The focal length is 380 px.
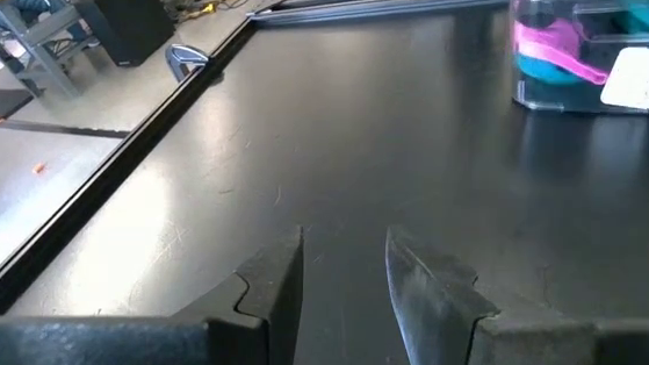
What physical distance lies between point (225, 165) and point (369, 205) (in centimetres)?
18.1

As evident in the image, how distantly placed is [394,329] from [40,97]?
435.1 centimetres

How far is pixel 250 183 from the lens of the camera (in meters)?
0.386

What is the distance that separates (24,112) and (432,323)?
14.147ft

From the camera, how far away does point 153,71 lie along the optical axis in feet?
10.511

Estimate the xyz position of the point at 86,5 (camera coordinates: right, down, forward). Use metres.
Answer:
(-1.985, -1.475, 3.039)

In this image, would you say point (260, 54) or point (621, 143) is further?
point (260, 54)

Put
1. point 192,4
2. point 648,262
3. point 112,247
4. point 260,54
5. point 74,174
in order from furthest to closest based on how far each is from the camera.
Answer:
point 192,4, point 74,174, point 260,54, point 112,247, point 648,262

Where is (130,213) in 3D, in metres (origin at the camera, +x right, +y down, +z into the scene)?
(-0.212, 0.034, 0.404)

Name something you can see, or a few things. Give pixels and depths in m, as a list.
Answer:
- white label (643, 77): 0.290 m
- metal clamp (187, 59): 0.601 m

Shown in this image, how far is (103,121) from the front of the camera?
2.776 metres

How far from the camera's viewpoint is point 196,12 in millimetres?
3826

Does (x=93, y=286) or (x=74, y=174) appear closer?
(x=93, y=286)

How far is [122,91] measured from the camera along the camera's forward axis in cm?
307.9

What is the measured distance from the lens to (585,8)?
0.275m

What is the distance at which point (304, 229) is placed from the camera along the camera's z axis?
32.3 cm

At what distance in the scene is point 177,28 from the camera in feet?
12.361

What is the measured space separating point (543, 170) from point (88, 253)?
16.92 inches
